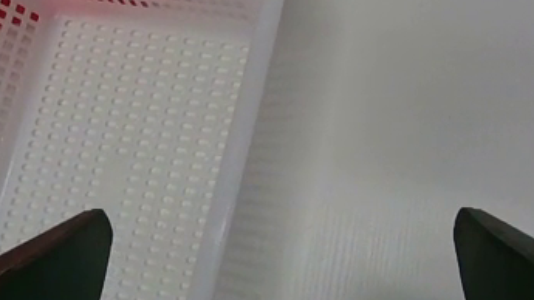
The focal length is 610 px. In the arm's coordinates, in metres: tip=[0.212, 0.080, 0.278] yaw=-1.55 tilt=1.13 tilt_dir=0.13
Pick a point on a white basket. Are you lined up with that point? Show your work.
White basket: pixel (78, 61)
Going straight down, the gripper lands at: (376, 273)
Offset right in the image ~ -0.236 m
Offset up in the image ~ 0.173 m
Image right, in the arm's axes = (cos(yaw), sin(yaw)) = (cos(-1.55), sin(-1.55)) = (0.021, -1.000)
Image up, in the arm's axes = (-sin(yaw), cos(yaw)) = (1.000, 0.021)
Move = offset right * image right + offset up * image up = -0.236 * (0.021, -1.000) + 0.173 * (1.000, 0.021) = (0.168, 0.240) m
New position = tip + move = (0.212, 0.080) + (0.168, 0.240) = (0.380, 0.320) m
Length of the move = sqrt(0.168**2 + 0.240**2) = 0.293 m
Lined up (within 0.02 m)? 0.293 >= 0.02, so no
